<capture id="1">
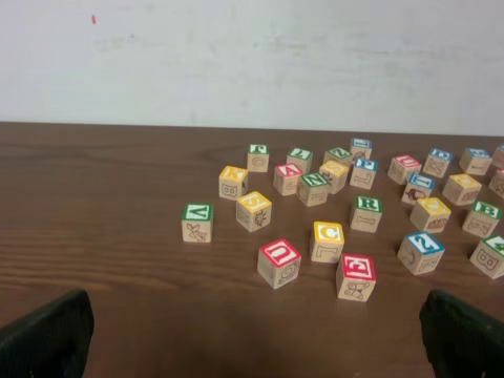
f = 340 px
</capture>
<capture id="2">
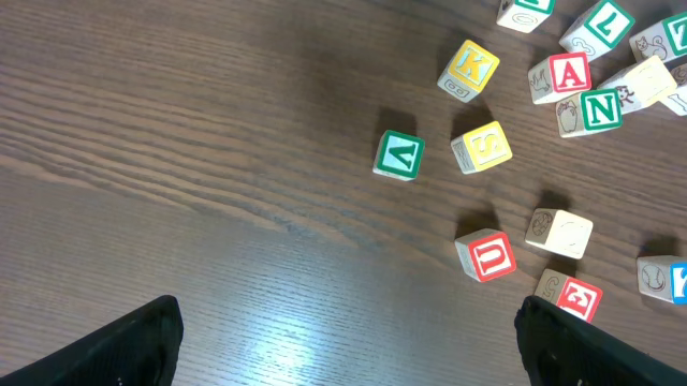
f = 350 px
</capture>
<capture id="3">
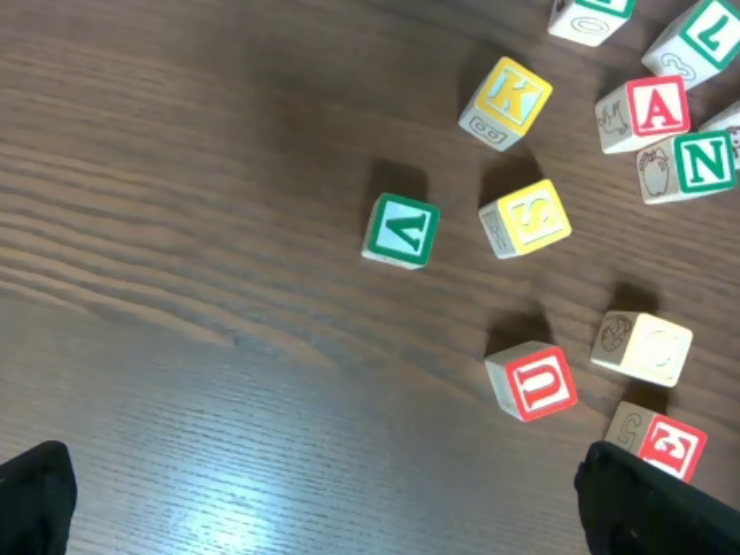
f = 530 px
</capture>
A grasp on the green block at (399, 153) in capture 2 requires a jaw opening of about 3.2 centimeters.
